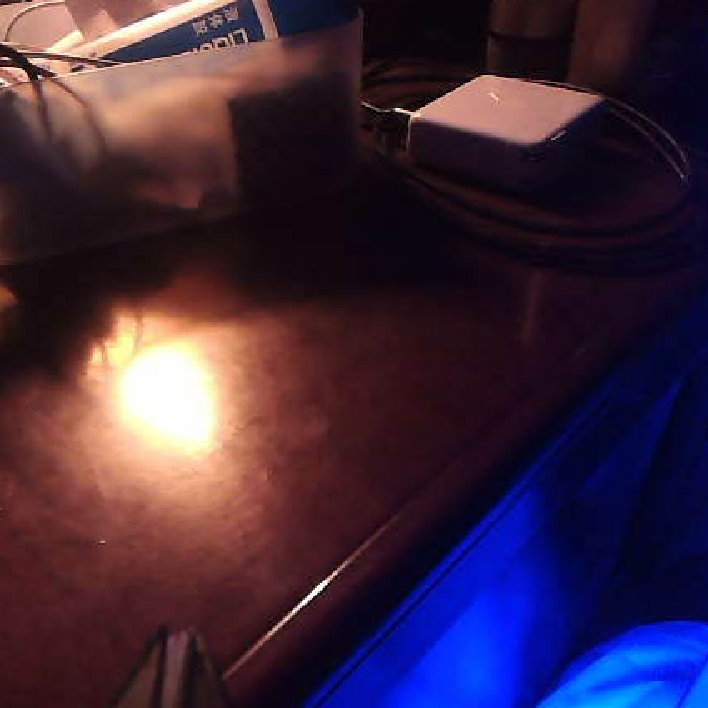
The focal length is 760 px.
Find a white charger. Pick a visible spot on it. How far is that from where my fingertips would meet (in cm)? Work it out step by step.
Where the fingertips would meet: pixel (176, 640), depth ≈ 9.6 cm
White charger: pixel (502, 132), depth ≈ 38.9 cm
Forward = object depth − fingertip depth = 38.9 − 9.6 = 29.3 cm
Right of the fingertips ≈ 13.9 cm
Down from the fingertips ≈ -14.6 cm
Straight-line distance = √(forward² + right² + down²) = √(29.3² + 13.9² + (-14.6)²) = 35.6 cm
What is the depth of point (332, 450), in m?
0.26
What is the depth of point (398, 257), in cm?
35.3
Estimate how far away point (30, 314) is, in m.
0.34
